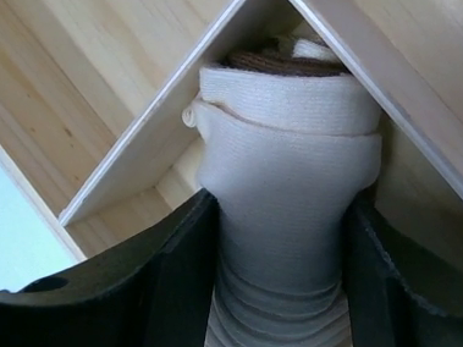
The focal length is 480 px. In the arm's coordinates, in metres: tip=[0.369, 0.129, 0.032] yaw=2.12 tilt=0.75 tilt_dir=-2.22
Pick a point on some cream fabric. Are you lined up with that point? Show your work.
Cream fabric: pixel (293, 142)
Where the gripper would land if lowered straight down: (282, 199)
Gap right in the image ≈ 0.010 m
Gap up in the image ≈ 0.022 m
Image right, in the arm's axes = (cos(yaw), sin(yaw)) = (cos(2.12), sin(2.12)) = (-0.522, 0.853)
Image up, in the arm's axes = (-sin(yaw), cos(yaw)) = (-0.853, -0.522)
Move = gap right * image right + gap up * image up = 0.010 * (-0.522, 0.853) + 0.022 * (-0.853, -0.522) = (-0.024, -0.003) m
Target = tip + move = (0.369, 0.129) + (-0.024, -0.003) = (0.345, 0.126) m
Length of the move = sqrt((-0.024)^2 + (-0.003)^2) = 0.024 m
Lined up (within 0.02 m)? 0.024 >= 0.02, so no
